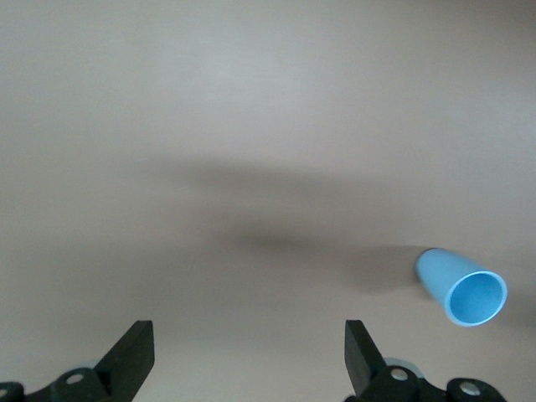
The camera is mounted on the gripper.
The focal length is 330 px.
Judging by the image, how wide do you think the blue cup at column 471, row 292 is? About 6.9 cm across.
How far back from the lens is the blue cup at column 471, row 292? Its depth is about 41.9 cm.
